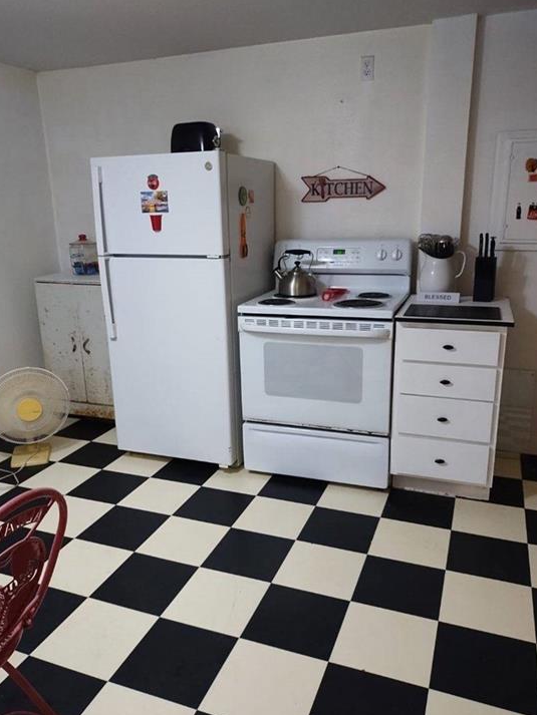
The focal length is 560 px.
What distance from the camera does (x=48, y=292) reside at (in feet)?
11.2

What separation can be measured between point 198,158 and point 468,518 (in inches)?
78.3

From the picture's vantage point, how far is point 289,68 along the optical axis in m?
2.98

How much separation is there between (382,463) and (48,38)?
8.75 ft

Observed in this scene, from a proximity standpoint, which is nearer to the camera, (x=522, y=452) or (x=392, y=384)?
(x=392, y=384)

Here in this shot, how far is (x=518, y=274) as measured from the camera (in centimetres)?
283

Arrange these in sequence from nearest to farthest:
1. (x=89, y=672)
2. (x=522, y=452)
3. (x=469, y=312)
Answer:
(x=89, y=672)
(x=469, y=312)
(x=522, y=452)

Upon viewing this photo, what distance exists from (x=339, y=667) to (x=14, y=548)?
106 cm

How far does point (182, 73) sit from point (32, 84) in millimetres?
1037

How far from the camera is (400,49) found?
2.78 meters

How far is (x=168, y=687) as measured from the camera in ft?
5.28

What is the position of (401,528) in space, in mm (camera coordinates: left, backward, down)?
(-569, -2369, 732)

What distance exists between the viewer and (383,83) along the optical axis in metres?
2.85

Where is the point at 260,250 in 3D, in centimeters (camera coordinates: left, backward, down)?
(4, -301, -58)

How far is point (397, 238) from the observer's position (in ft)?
9.72

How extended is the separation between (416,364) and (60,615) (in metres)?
1.71

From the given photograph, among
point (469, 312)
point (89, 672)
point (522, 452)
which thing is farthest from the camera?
point (522, 452)

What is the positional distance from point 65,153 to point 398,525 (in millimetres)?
3018

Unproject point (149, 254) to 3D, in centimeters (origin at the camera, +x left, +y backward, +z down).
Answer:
(58, -271, -50)

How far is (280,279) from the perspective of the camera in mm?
2906

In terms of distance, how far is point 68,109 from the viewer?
11.5 feet

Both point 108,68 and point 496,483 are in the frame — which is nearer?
point 496,483

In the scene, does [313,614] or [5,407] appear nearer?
[313,614]
